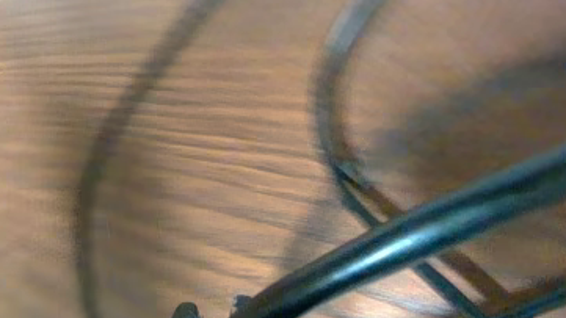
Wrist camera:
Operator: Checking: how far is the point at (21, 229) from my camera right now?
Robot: 9.9in
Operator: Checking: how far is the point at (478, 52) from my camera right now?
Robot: 6.8in
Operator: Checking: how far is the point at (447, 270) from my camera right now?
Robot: 6.4in
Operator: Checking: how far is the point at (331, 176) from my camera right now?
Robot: 7.3in
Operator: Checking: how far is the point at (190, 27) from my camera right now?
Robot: 8.9in
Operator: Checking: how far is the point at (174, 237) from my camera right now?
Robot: 8.2in
